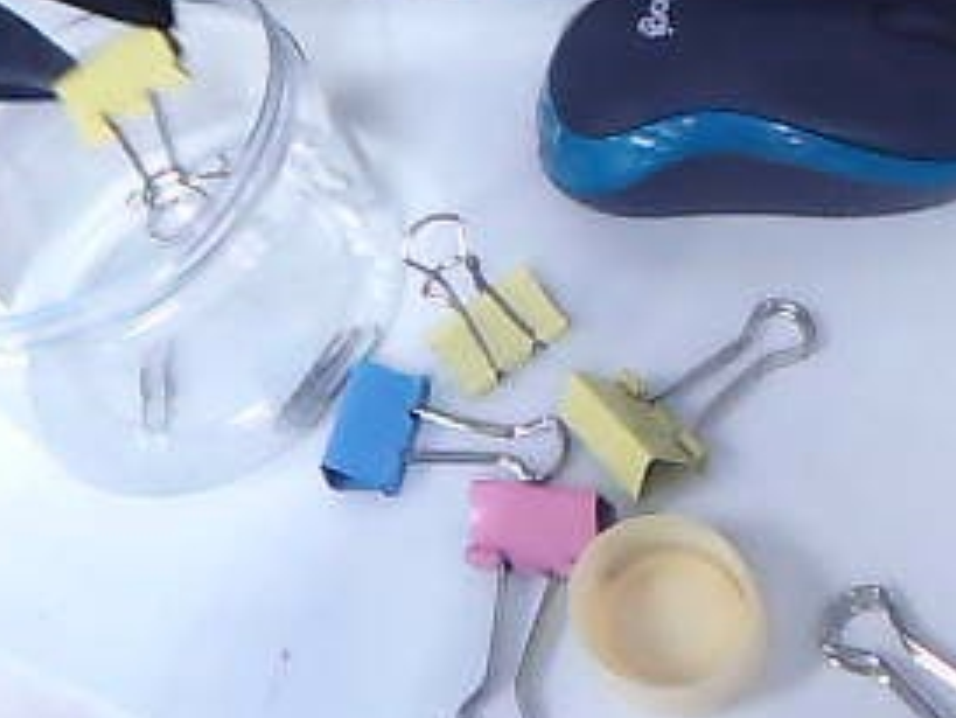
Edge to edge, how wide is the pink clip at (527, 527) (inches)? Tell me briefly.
The real-world width of the pink clip at (527, 527) is close to 0.6 inches.

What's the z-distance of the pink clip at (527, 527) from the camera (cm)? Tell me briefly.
Seen from the camera, the pink clip at (527, 527) lies at a depth of 29.7 centimetres.

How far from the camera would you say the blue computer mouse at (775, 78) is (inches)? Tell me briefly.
The blue computer mouse at (775, 78) is at a depth of 12.0 inches.

